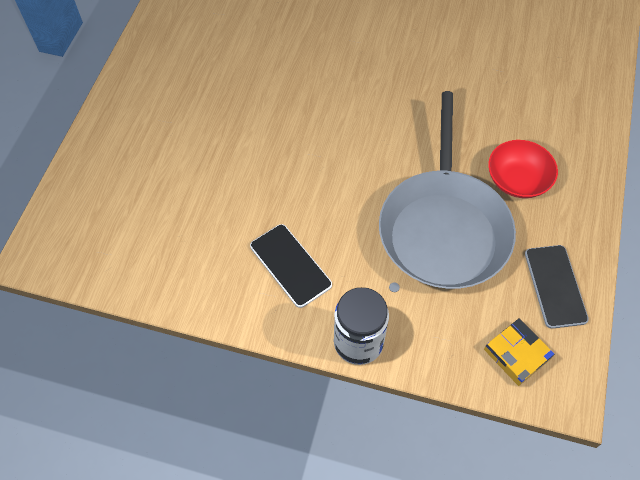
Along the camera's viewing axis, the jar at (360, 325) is 112 cm out.
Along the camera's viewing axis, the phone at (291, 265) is 131 cm out.
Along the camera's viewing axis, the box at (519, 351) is 121 cm out.
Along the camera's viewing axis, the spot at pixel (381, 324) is 112 cm out.
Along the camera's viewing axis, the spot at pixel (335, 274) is 131 cm out.
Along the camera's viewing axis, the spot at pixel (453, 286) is 125 cm out.
